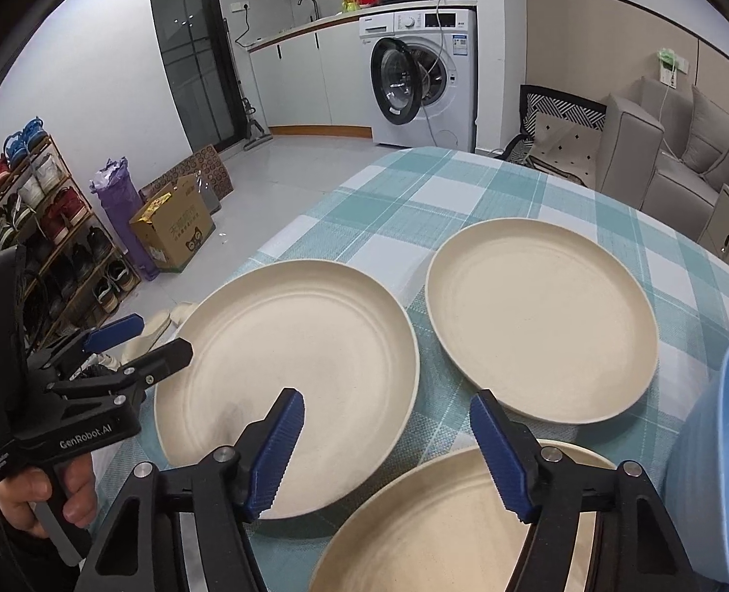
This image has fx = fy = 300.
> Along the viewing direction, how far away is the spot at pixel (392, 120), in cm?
approximately 132.4 centimeters
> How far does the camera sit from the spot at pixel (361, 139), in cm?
approximately 182.5 centimeters
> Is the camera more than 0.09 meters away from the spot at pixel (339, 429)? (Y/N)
Y
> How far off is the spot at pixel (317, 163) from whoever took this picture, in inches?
approximately 64.4 inches
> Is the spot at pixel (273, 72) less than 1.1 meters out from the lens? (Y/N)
N
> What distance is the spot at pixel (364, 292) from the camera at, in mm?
approximately 222 millimeters
